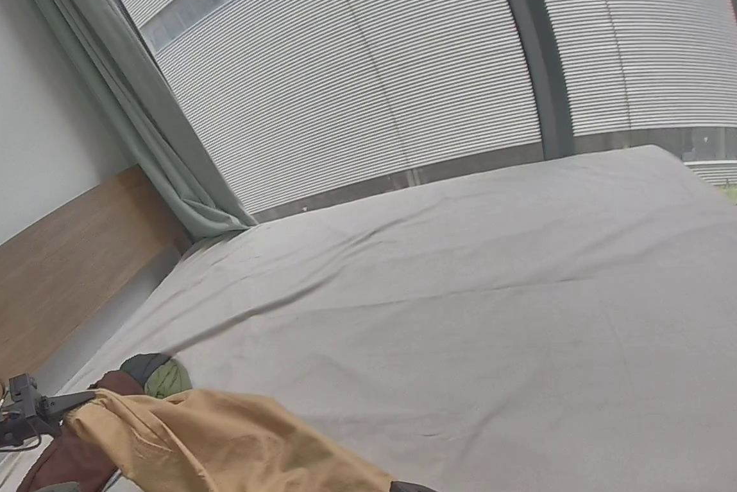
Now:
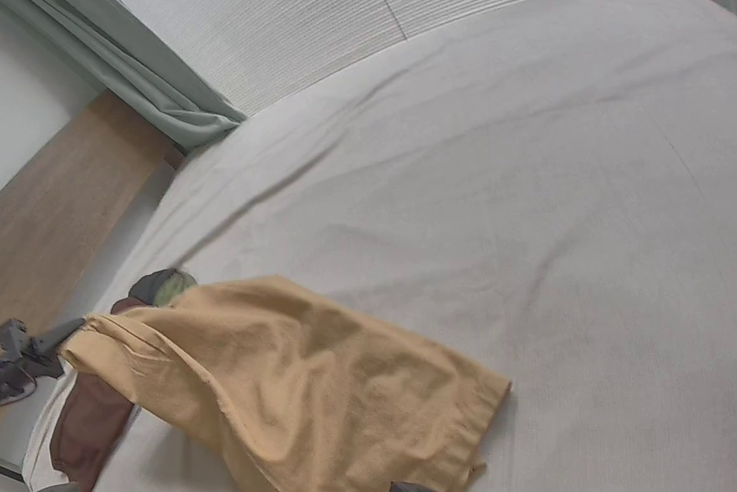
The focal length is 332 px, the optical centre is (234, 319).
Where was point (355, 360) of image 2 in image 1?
[324, 479]
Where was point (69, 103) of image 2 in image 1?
[101, 167]
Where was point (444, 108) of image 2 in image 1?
[428, 266]
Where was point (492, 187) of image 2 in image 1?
[454, 349]
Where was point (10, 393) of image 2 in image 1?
[12, 442]
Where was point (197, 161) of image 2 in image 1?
[202, 253]
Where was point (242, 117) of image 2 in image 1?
[251, 223]
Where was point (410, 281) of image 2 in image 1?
[375, 418]
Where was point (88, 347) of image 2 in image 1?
[96, 420]
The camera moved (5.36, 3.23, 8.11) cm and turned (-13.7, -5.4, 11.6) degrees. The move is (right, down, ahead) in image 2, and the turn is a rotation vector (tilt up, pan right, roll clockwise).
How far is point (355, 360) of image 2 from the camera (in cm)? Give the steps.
Same point in image 1: (324, 479)
Lens distortion: too large to triangulate
Depth ≈ 27.5 cm
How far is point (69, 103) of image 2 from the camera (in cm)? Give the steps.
Same point in image 1: (101, 167)
Lens distortion: too large to triangulate
Depth ≈ 112.9 cm
